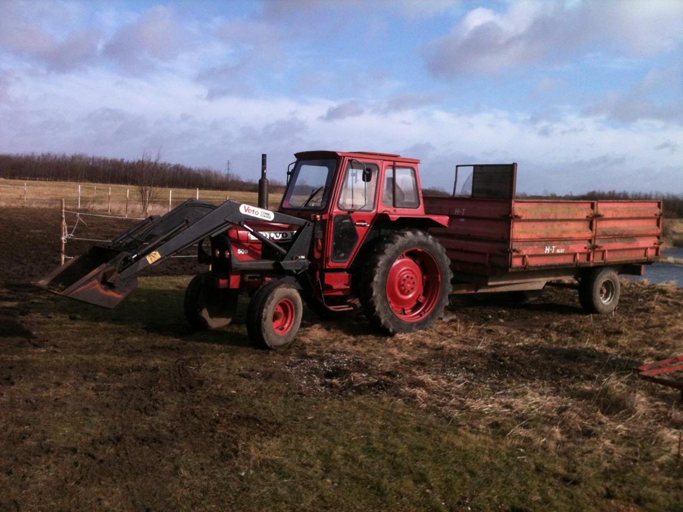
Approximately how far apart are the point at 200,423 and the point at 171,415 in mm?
304

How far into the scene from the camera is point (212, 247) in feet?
24.7

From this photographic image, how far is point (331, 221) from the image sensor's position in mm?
7660

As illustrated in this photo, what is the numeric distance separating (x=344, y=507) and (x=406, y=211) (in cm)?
499

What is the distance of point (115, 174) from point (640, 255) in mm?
64430

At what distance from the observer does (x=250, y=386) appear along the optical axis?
19.3 feet

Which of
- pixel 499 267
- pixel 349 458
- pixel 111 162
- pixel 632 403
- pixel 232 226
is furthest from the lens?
pixel 111 162

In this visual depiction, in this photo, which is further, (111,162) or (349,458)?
(111,162)

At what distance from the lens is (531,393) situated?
5.92 metres

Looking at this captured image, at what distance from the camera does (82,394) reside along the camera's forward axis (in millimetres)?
5484

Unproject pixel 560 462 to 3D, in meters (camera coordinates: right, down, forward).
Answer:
(1.58, 1.49, 4.55)

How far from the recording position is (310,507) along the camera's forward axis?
3820mm

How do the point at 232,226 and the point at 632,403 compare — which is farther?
the point at 232,226

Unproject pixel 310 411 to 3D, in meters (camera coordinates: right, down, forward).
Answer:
(-0.26, 1.33, 5.39)

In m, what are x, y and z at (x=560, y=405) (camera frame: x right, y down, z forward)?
(1.94, 1.33, 5.61)

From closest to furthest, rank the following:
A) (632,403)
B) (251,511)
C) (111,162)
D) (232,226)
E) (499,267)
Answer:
(251,511), (632,403), (232,226), (499,267), (111,162)

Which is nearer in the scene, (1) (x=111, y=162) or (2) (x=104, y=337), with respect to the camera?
(2) (x=104, y=337)

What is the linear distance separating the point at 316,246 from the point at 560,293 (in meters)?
6.21

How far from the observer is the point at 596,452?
4688 millimetres

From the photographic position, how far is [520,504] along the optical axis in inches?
156

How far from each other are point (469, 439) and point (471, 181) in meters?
6.15

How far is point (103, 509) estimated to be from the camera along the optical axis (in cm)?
365

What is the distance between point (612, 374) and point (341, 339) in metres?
3.16
